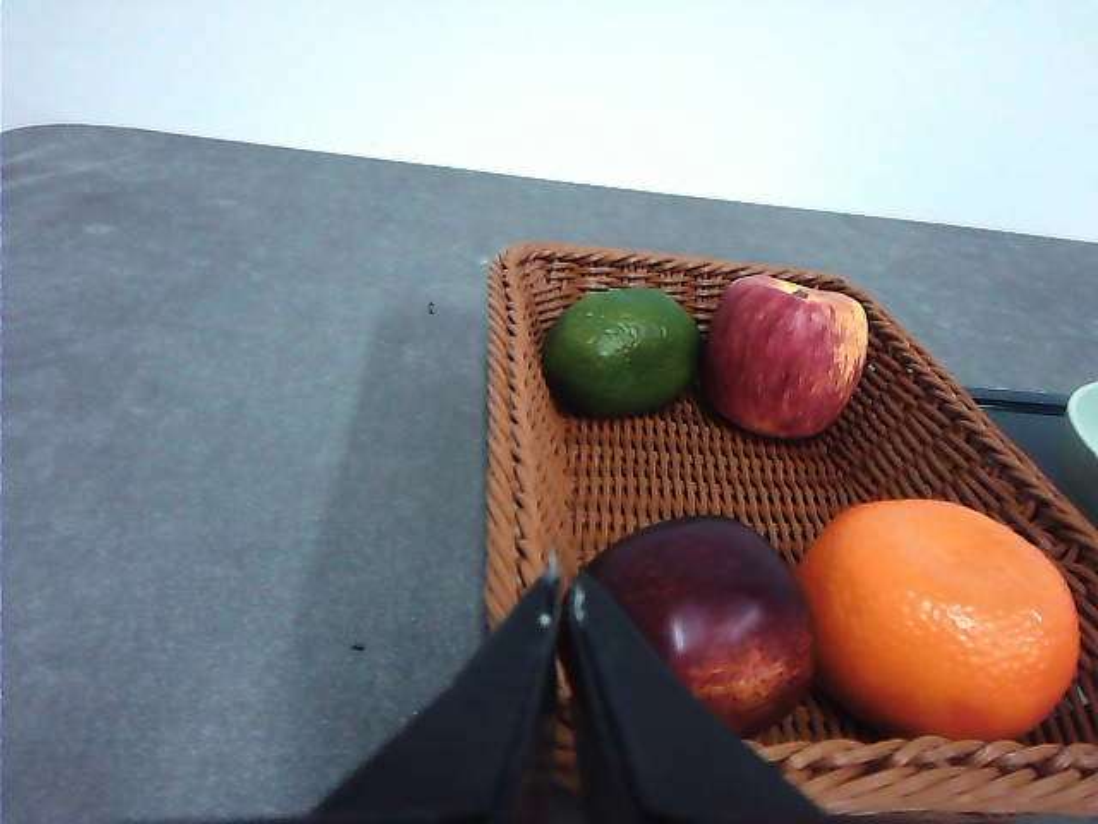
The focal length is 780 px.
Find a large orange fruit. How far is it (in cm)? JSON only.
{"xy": [939, 615], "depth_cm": 20.8}
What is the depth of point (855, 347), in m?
0.341
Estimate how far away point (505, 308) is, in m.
0.331
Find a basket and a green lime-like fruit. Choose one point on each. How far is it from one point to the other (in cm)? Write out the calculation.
Basket: pixel (687, 481), depth ≈ 33.6 cm
Green lime-like fruit: pixel (621, 351), depth ≈ 33.6 cm
Difference in the image plane ≈ 6.3 cm
Depth difference = 33.6 - 33.6 = 0.0 cm
Total distance = √(difference in the image plane² + depth difference²) = √(6.3² + 0.0²) = 6.3 cm
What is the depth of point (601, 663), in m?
0.096
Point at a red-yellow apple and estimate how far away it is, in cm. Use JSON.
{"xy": [786, 357], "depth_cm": 33.3}
